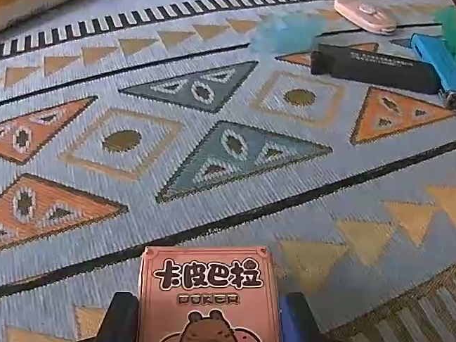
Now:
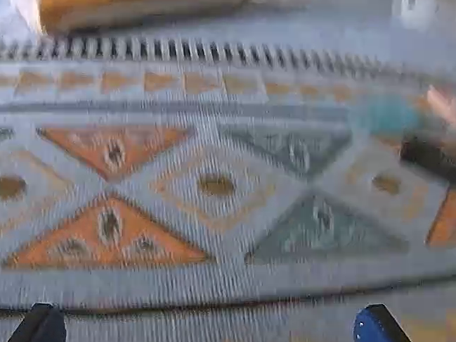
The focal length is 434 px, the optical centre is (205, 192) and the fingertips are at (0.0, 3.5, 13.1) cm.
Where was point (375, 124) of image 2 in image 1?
[280, 46]
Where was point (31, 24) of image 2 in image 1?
out of view
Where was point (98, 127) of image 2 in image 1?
[4, 120]
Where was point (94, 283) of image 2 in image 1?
[16, 259]
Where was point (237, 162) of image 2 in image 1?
[140, 115]
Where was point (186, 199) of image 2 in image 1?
[93, 161]
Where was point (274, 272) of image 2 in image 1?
[188, 205]
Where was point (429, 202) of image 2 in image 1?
[349, 104]
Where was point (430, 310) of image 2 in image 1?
[366, 205]
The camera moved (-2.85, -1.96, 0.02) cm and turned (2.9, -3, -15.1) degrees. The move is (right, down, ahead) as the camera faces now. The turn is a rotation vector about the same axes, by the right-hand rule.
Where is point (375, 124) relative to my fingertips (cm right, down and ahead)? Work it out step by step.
Same point in image 1: (280, 46)
Lens distortion: too large to triangulate
Estimated depth ≈ 27.1 cm
Right of the camera ≈ 11.4 cm
Down from the camera ≈ -4.5 cm
From the fingertips = (right, down, depth) − fingertips = (11.4, -4.5, 27.1) − (0.0, 3.5, 13.1) = (11.4, -8.0, 14.0) cm
Would the fingertips close on that exact spot? no
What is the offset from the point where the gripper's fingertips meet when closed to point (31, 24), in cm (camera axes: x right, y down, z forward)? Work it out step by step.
Same point in image 1: out of view, so can't triangulate
Estimated depth ≈ 27.8 cm
Right of the camera ≈ -12.5 cm
Down from the camera ≈ -12.1 cm
From the fingertips = (right, down, depth) − fingertips = (-12.5, -12.1, 27.8) − (0.0, 3.5, 13.1) = (-12.5, -15.6, 14.7) cm
Would the fingertips close on that exact spot? no
